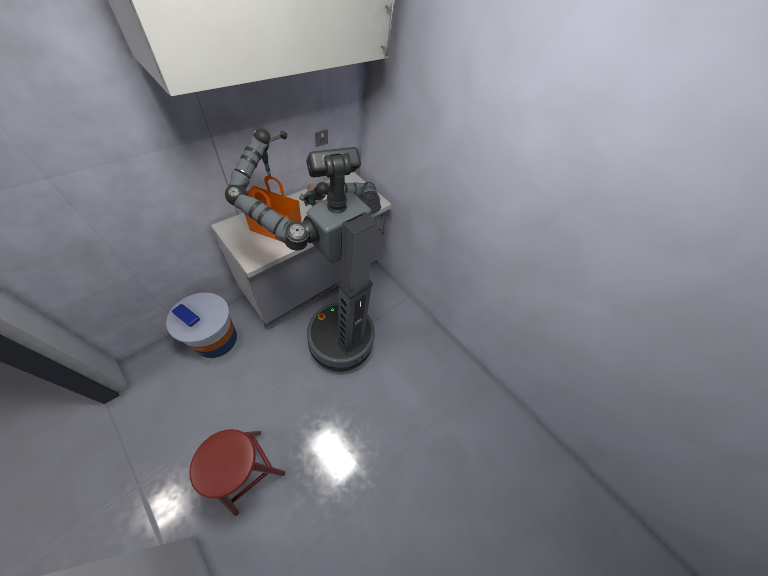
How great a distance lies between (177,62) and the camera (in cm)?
87.7

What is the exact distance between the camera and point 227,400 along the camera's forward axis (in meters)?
1.857

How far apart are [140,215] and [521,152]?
5.702 feet

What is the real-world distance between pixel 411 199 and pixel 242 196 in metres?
1.092

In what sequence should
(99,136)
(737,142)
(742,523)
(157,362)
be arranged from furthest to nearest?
(157,362) > (742,523) > (99,136) > (737,142)

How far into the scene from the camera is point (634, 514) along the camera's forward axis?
178.8 centimetres

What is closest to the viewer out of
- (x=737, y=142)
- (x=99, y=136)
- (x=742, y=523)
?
(x=737, y=142)

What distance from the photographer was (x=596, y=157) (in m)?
1.077

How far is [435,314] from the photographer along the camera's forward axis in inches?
93.12

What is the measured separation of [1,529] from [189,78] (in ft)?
7.221

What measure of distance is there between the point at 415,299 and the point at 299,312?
36.38 inches

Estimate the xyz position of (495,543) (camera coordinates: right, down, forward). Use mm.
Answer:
(602, 1379, 1624)

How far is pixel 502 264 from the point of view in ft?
5.341

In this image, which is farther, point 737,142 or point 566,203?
point 566,203

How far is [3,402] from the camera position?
5.581ft

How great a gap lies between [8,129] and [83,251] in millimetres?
534

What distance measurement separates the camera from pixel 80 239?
4.300ft

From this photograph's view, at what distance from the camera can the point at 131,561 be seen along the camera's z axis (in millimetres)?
1012

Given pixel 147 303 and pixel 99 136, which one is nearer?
pixel 99 136

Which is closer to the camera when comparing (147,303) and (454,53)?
(454,53)

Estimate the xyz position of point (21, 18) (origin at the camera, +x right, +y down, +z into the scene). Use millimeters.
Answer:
(-1022, -760, 848)

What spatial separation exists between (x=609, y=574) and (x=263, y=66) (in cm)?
286.7

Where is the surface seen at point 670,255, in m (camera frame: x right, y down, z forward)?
(1.003, -0.114, 1.053)
